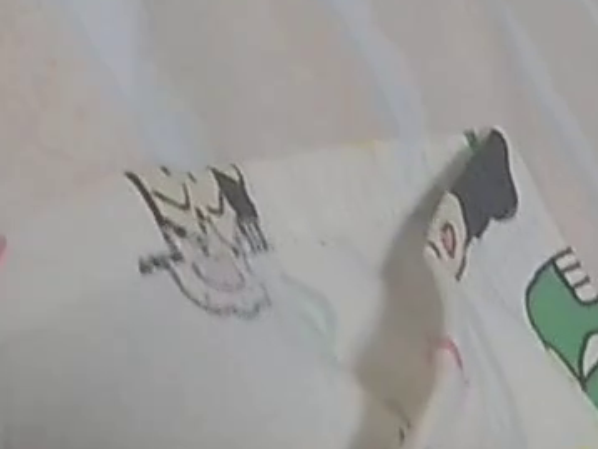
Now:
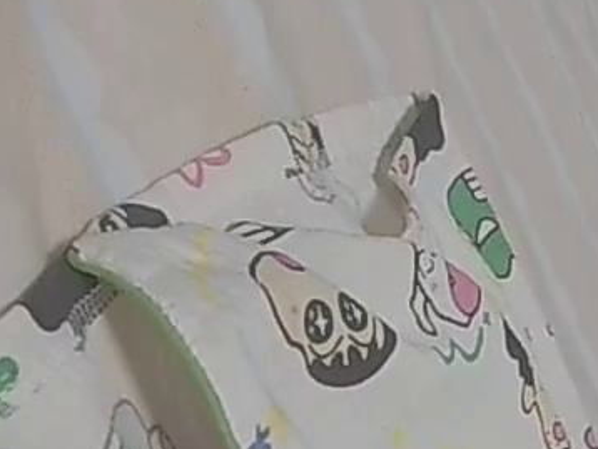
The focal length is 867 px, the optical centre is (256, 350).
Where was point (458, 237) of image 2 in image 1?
[545, 364]
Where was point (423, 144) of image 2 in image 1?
[479, 209]
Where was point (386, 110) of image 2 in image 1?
[415, 156]
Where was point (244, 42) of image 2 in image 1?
[105, 41]
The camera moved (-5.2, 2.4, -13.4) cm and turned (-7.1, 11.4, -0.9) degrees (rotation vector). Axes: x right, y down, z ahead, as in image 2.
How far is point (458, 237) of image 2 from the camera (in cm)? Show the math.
Match in image 1: (545, 364)
Lens distortion: too large to triangulate
Estimated depth: about 33.4 cm
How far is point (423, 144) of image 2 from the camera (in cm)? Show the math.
Match in image 1: (479, 209)
Lens distortion: small
Without the rotation = (479, 209) rotated by (7.1, -11.4, 0.9) degrees = (308, 104)
Shift in x = 308 - 423 = -115 px
Pixels from centre = 308 - 256 = 52 px
Depth = (focal length * move right - pixels from centre * move ahead) / shift = (867 * (-5.2) - 52 * (-13.4)) / (-115) = (-4508.4 - (-696.8)) / (-115) = -3811.6 / (-115) = 33.1 cm
